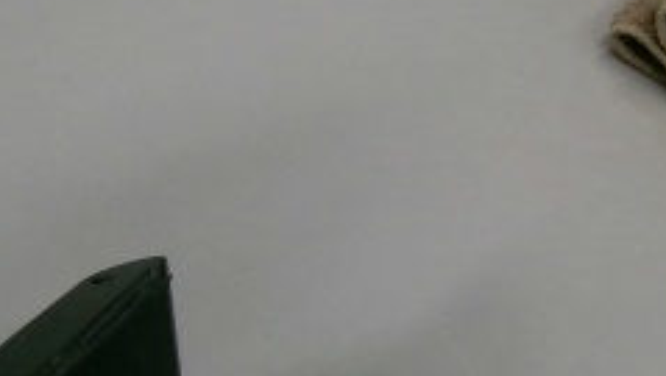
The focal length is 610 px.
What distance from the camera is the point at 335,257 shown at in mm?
154

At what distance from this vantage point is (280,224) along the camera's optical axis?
0.523ft

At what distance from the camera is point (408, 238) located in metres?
0.159

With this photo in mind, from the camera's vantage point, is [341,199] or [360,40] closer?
[341,199]

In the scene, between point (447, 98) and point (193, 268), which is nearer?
point (193, 268)

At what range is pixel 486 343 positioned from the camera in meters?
0.141

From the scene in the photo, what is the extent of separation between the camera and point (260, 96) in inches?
7.41

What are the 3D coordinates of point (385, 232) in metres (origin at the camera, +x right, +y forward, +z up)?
(0.014, 0.160, -0.012)

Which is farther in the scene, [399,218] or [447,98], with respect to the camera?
[447,98]

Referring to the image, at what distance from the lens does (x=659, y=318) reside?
5.83 inches

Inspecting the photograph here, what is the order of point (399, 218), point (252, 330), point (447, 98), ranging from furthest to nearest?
point (447, 98) → point (399, 218) → point (252, 330)

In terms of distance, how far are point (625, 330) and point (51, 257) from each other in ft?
0.469

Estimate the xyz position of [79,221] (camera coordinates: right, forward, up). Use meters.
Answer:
(-0.063, 0.156, -0.009)

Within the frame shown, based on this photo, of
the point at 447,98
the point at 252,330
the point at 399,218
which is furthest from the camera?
the point at 447,98

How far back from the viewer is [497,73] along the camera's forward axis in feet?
0.666

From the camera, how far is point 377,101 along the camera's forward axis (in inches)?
7.51

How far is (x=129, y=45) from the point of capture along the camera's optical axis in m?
0.198

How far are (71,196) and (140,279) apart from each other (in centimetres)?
8.6

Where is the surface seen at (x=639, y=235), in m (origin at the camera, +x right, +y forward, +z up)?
(0.087, 0.165, -0.013)

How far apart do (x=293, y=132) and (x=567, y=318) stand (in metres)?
0.092

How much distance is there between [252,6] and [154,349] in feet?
0.506

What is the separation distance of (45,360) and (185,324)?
75 millimetres

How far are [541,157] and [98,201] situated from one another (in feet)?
0.412
